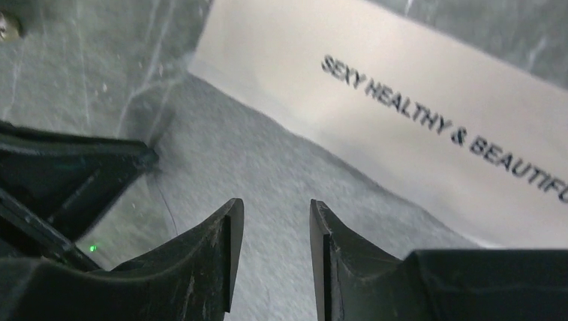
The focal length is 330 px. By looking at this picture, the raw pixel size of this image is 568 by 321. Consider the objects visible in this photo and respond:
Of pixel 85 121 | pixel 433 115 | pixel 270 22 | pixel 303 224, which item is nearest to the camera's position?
pixel 433 115

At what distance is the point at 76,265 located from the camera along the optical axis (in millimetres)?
203

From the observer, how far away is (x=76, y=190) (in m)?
0.204

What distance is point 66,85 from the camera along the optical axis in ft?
0.927

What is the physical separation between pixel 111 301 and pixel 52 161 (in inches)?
7.15

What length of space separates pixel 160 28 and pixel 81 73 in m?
0.102

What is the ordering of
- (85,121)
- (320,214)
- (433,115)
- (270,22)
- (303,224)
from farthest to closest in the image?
(85,121), (303,224), (270,22), (433,115), (320,214)

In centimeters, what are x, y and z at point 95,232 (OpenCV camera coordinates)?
(-19.7, 7.5, 34.0)

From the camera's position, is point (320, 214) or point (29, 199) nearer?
point (320, 214)

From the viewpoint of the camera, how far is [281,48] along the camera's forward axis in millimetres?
175

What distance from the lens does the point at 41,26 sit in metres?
0.274

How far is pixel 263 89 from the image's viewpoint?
0.188 m

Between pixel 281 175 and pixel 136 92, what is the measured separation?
0.129 m

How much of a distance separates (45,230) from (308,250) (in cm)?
15.4

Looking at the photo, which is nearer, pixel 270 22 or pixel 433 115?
pixel 433 115

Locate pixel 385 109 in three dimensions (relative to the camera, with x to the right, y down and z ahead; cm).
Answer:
(4.9, -2.5, 15.8)

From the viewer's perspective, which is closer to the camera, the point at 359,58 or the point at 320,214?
the point at 320,214

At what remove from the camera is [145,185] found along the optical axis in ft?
0.890

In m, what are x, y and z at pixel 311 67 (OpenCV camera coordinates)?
(0.014, -0.049, 0.170)

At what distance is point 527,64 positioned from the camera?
0.414ft

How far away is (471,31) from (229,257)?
0.438 feet

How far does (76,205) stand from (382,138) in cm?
18.8

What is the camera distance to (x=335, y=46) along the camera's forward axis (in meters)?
0.161
